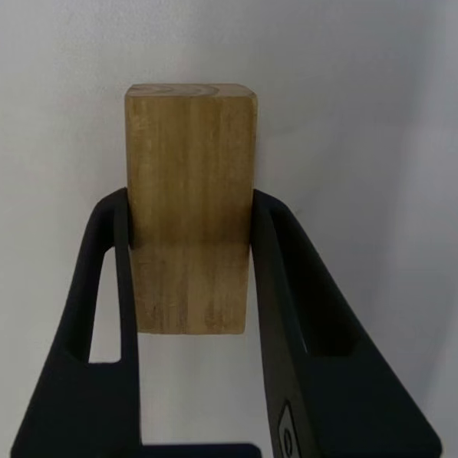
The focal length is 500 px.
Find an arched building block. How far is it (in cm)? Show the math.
Location: (189, 205)
Opposite edges: (130, 209), (251, 209)
Size in pixels = 251 - 130 = 121 px
Actual size ~ 2.8 cm
Distance from the camera = focal length * actual size / size in pixels = 500 * 2.8 / 121 = 11.6 cm
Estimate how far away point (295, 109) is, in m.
0.134
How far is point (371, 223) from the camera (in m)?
0.142
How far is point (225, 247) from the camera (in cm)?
11.7
